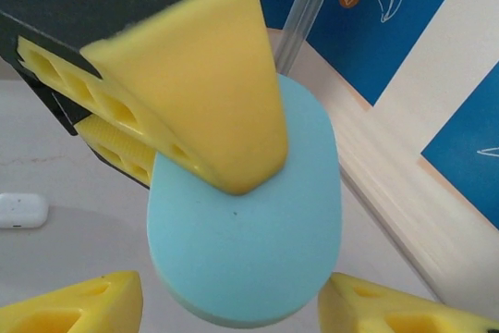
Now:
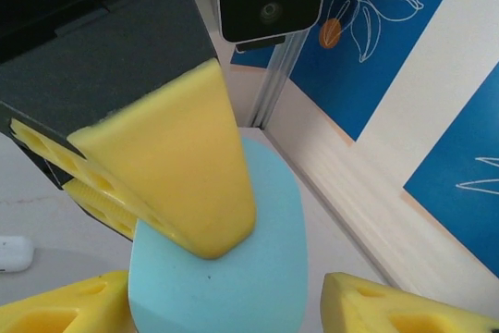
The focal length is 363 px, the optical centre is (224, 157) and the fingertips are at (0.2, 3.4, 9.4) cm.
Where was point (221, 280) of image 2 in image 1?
[248, 217]
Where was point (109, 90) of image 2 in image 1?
[127, 1]
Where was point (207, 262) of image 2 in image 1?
[233, 197]
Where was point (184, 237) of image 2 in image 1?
[209, 168]
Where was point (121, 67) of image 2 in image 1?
out of view
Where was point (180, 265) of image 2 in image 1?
[204, 200]
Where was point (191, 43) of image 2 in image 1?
out of view
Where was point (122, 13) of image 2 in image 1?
out of view
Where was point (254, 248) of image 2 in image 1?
[285, 185]
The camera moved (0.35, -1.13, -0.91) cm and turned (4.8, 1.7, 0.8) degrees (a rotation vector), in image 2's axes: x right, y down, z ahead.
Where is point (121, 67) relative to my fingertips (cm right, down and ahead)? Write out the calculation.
In image 1: out of view, so can't triangulate
Depth by eye ~ 7.8 cm
Right of the camera = (x - centre x) * depth / focal length = (121 - 224) * 7.8 / 363 = -2.2 cm
Down from the camera = (y - centre y) * depth / focal length = (67 - 157) * 7.8 / 363 = -1.9 cm
Offset = (right, down, depth) - fingertips = (-2.2, -1.9, 7.8) - (0.2, 3.4, 9.4) = (-2.4, -5.3, -1.6) cm
Would the fingertips close on that exact spot? no
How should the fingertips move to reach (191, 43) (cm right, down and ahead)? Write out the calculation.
In image 1: out of view, so can't triangulate
Depth by eye ~ 8.0 cm
Right of the camera = (x - centre x) * depth / focal length = (191 - 224) * 8.0 / 363 = -0.7 cm
Down from the camera = (y - centre y) * depth / focal length = (43 - 157) * 8.0 / 363 = -2.5 cm
Offset = (right, down, depth) - fingertips = (-0.7, -2.5, 8.0) - (0.2, 3.4, 9.4) = (-0.9, -5.9, -1.4) cm
Would the fingertips close on that exact spot? no
